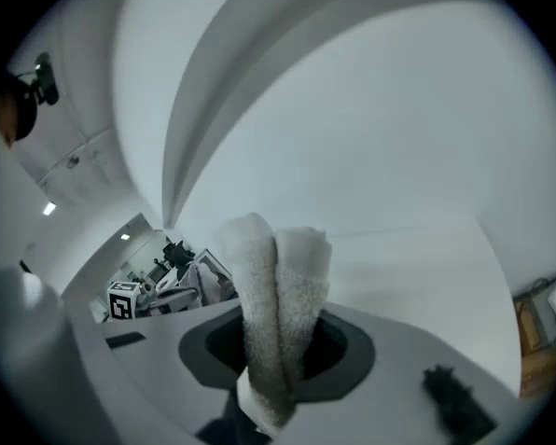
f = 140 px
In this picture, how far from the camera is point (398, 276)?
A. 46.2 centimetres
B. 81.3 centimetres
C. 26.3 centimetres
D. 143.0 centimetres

C

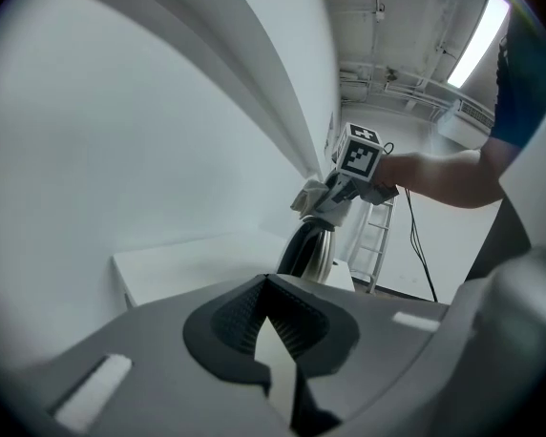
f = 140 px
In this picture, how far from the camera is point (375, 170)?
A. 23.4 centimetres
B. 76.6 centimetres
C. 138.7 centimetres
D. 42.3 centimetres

A

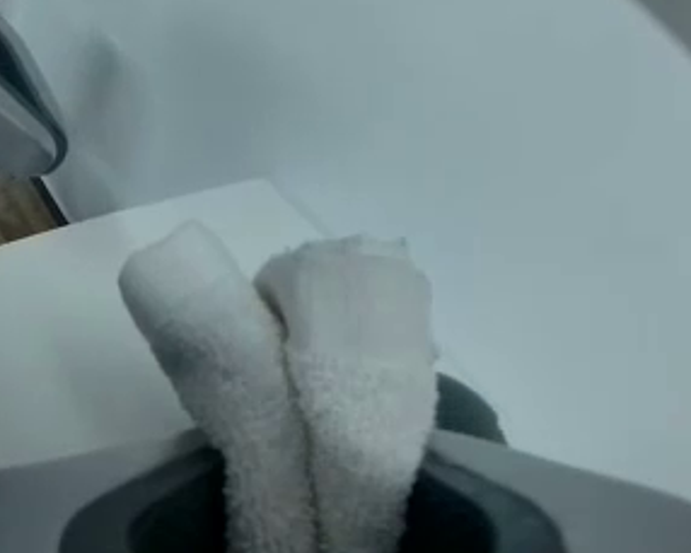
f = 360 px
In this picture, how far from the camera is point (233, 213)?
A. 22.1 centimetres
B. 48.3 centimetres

B

